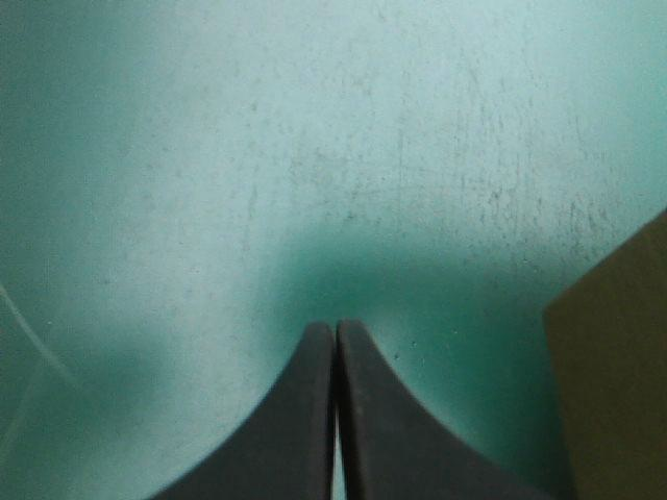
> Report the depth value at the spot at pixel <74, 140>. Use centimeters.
23.4
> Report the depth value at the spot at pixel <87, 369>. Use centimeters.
21.8
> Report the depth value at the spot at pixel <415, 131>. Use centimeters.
32.6
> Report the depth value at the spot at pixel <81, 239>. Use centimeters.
22.7
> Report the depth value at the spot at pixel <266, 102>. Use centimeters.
28.2
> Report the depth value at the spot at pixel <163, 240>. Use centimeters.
24.2
